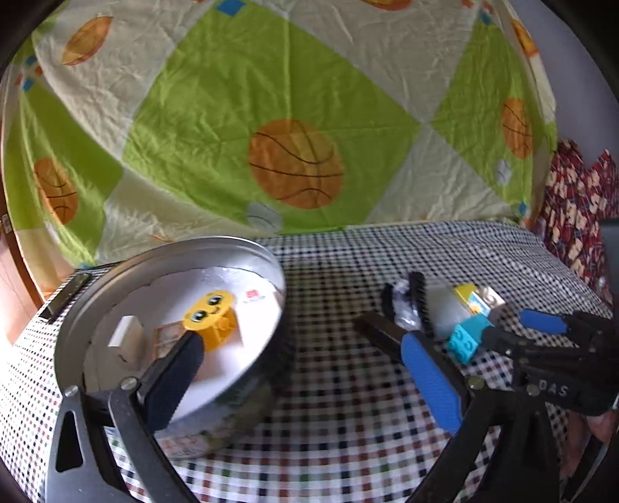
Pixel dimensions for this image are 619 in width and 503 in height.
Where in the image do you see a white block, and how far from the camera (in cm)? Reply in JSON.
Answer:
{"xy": [124, 335], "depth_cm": 16.9}

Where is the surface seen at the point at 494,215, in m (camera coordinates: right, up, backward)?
(0.453, 0.095, -0.447)

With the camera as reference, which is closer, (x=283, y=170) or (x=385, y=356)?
(x=385, y=356)

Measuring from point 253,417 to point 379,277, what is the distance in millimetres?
241

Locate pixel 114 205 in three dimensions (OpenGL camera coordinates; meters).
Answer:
(-0.375, 0.096, -0.339)

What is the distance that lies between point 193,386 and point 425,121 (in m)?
0.52

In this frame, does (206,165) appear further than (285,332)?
Yes

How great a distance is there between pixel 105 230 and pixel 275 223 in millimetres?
361

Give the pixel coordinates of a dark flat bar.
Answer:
(64, 298)

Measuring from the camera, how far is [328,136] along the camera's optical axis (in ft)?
1.15

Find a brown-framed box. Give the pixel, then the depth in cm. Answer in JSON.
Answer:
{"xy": [167, 337], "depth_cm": 19.6}

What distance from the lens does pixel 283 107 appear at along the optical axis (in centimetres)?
31.5

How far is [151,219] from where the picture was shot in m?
0.38

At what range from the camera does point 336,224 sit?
449 millimetres

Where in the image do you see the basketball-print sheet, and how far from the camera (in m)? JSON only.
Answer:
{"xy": [293, 162], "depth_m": 0.365}

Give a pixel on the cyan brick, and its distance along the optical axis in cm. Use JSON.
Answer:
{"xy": [466, 341], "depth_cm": 17.5}

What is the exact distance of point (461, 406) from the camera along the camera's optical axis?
2.05 inches

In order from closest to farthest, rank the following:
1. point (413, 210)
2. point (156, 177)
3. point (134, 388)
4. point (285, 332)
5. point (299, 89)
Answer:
point (134, 388) → point (285, 332) → point (299, 89) → point (156, 177) → point (413, 210)

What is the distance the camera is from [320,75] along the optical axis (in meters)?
0.30

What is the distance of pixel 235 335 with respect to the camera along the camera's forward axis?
0.730ft

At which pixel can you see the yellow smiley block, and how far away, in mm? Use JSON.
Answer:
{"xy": [210, 314], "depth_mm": 210}

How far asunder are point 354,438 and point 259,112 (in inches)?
16.04

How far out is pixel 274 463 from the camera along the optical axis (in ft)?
0.38
